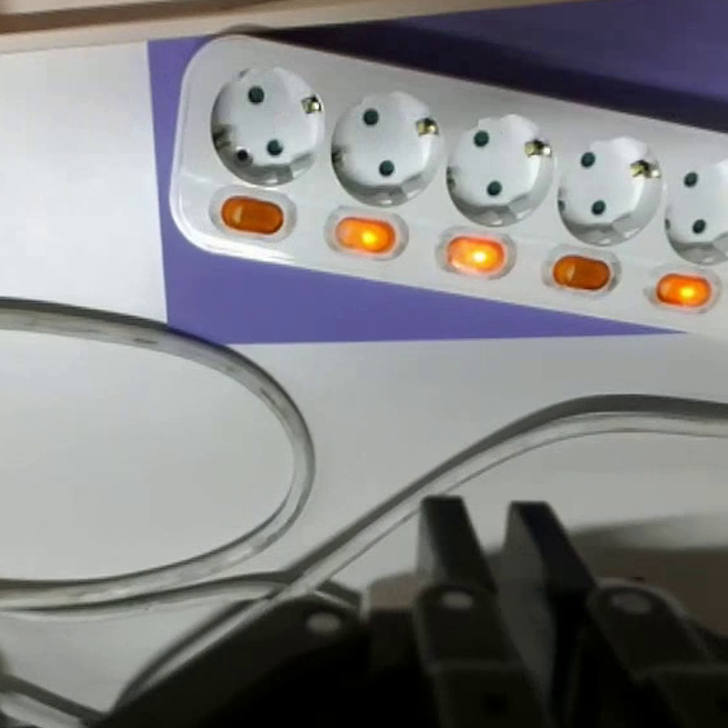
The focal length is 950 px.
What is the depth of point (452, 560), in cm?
14.2
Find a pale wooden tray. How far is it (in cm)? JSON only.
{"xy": [109, 31], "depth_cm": 32.6}
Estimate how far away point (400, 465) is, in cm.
43.3
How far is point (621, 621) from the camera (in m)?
0.125
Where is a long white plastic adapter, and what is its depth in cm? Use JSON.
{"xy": [586, 202], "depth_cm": 36.3}
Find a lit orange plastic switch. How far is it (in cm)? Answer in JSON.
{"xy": [476, 254], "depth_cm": 35.5}
